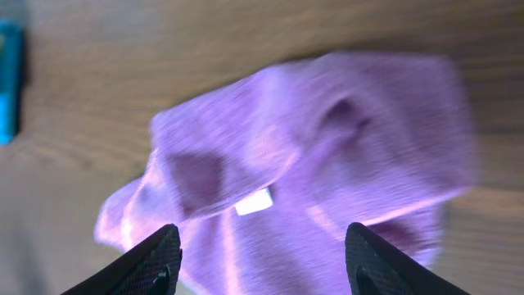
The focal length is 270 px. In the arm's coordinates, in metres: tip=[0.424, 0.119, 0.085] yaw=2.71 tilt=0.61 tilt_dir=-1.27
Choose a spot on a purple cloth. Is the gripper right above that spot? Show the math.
Purple cloth: pixel (337, 129)
Going straight down, the gripper lands at: (316, 201)
Offset right in the picture ≈ 0.014 m
Offset up in the picture ≈ 0.046 m
Picture right, in the arm's axes = (cos(yaw), sin(yaw)) = (cos(2.71), sin(2.71)) = (-0.908, 0.418)
Picture up, in the arm's axes = (-sin(yaw), cos(yaw)) = (-0.418, -0.908)
Move = offset right · picture right + offset up · picture up = 0.014 · (-0.908, 0.418) + 0.046 · (-0.418, -0.908) = (-0.032, -0.036) m
Goal = tip + move = (0.424, 0.119) + (-0.032, -0.036) = (0.392, 0.083) m
Distance to move = √((-0.032)² + (-0.036)²) = 0.048 m
Lined up (within 0.02 m)? 0.048 ≥ 0.02, so no
